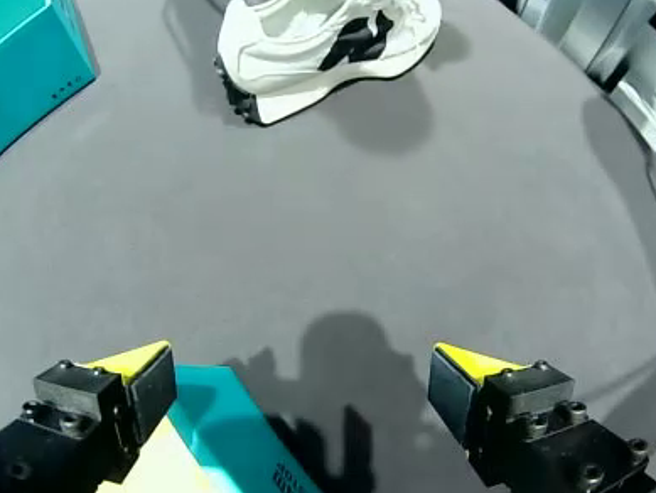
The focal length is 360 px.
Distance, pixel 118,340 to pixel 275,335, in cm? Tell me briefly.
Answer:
Looks like 14.2 cm.
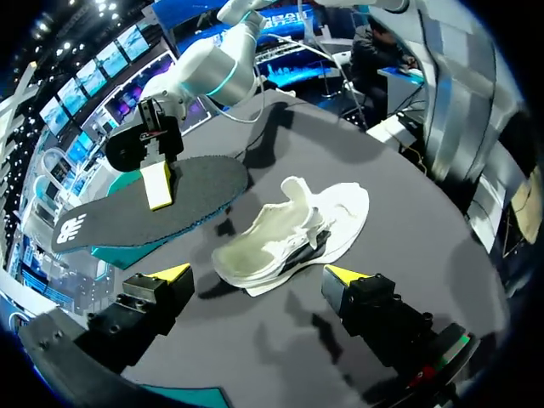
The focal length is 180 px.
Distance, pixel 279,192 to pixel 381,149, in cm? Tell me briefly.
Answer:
Looks like 29.5 cm.
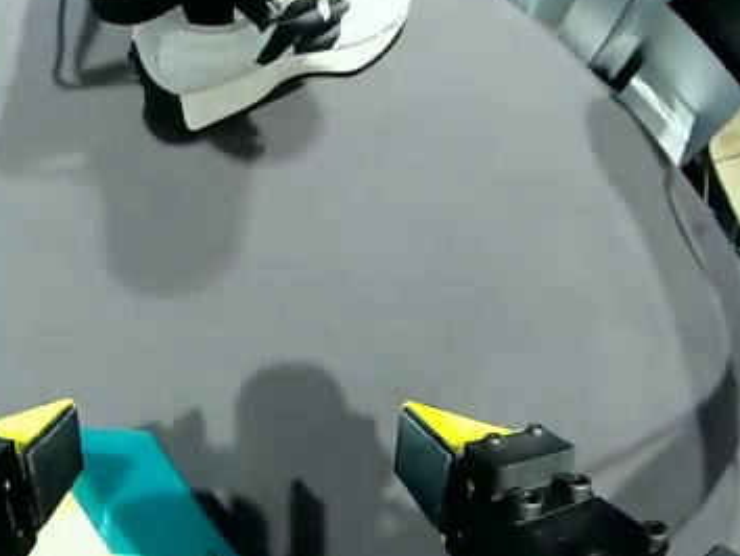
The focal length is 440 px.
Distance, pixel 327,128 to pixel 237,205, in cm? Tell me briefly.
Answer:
Looks like 10.3 cm.
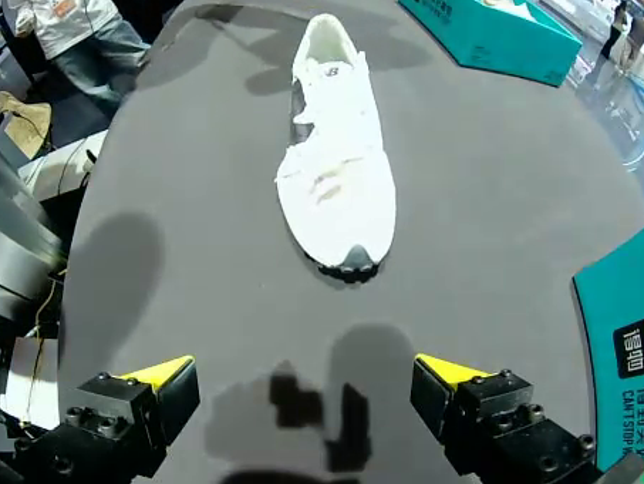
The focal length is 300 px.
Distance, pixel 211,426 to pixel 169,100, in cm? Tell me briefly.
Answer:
Looks like 45.3 cm.
